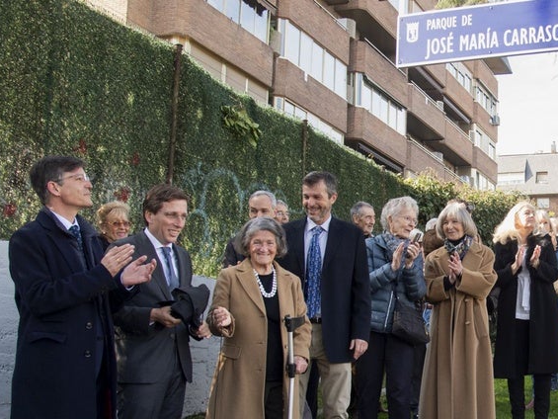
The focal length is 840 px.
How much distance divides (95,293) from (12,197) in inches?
111

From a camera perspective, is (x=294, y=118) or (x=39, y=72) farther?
(x=294, y=118)

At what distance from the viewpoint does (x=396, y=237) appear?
718cm

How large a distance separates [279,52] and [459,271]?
756 inches

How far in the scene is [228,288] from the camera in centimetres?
588

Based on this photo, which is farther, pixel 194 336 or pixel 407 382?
pixel 407 382

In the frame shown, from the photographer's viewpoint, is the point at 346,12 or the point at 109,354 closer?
the point at 109,354

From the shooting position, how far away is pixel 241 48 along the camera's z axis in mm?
22861

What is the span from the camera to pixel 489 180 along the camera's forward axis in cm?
5275

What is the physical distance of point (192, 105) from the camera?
9930 millimetres

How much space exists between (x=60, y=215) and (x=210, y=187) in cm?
540

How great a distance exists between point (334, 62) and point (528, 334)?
23058mm

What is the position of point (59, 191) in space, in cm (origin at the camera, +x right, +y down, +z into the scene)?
(-124, -10, 478)

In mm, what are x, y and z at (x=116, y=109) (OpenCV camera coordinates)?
(-1641, -1010, 8517)

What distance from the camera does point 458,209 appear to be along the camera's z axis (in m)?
7.48

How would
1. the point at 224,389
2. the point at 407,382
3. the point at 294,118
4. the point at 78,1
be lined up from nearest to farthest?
the point at 224,389 < the point at 407,382 < the point at 78,1 < the point at 294,118

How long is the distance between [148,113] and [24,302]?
480 cm

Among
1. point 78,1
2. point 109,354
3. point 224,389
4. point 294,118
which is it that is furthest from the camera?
point 294,118

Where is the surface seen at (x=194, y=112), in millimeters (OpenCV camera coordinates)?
(-1000, -1146, 9945)

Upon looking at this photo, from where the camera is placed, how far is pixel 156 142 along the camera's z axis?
30.0 ft

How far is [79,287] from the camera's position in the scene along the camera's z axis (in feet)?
14.5

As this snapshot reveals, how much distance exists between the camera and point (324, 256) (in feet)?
21.1

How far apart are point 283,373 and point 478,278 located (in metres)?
2.31
